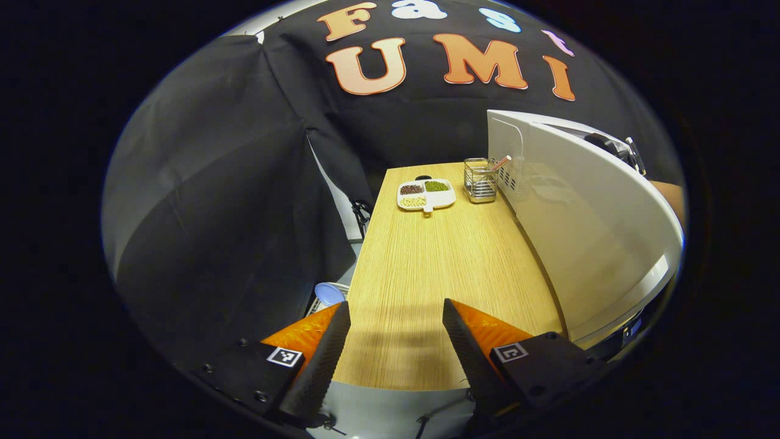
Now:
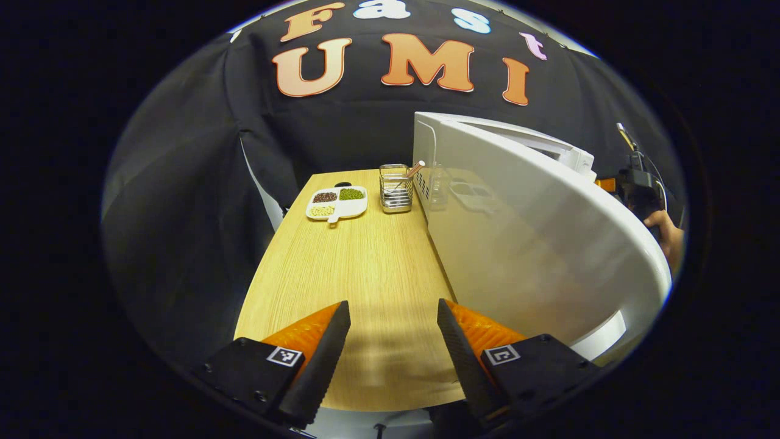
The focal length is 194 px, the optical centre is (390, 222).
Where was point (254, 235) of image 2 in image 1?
[325, 228]
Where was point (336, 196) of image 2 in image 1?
[422, 188]
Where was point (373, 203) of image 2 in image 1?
[459, 194]
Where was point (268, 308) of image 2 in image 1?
[377, 294]
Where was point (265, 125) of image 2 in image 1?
[330, 122]
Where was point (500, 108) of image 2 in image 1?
[553, 104]
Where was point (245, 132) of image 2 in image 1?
[311, 129]
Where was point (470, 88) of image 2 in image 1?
[525, 85]
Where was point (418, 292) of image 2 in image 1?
[517, 272]
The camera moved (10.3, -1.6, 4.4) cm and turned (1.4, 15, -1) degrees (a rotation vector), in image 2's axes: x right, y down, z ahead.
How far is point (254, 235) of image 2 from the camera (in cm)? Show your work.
Match in image 1: (325, 228)
Lens distortion: too large to triangulate
Depth by eye: about 77.8 cm
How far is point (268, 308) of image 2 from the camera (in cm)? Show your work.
Match in image 1: (377, 294)
Lens distortion: too large to triangulate
Depth by eye: about 25.4 cm
